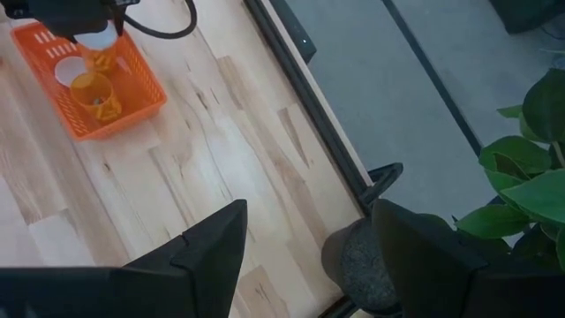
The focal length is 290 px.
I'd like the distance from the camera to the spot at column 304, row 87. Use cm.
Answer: 47.0
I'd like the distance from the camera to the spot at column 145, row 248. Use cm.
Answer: 36.2
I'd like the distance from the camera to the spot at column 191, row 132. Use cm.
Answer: 41.3
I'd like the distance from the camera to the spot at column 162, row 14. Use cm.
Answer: 44.1
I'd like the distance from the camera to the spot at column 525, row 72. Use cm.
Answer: 203.5
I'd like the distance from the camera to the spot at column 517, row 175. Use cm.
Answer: 14.8
